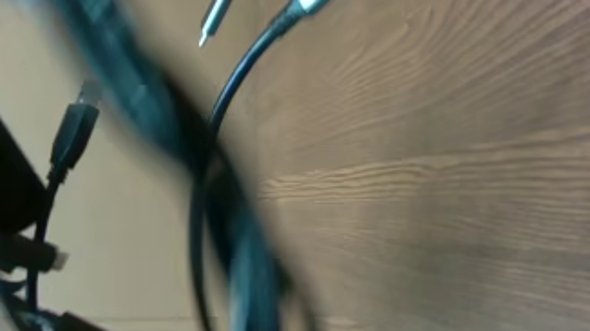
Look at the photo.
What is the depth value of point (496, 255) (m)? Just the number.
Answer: 0.421
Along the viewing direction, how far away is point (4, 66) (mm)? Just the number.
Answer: 885
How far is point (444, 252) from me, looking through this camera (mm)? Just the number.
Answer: 477
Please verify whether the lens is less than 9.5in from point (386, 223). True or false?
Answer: False
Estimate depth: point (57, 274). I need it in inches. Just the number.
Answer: 34.5
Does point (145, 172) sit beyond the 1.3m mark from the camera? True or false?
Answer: False
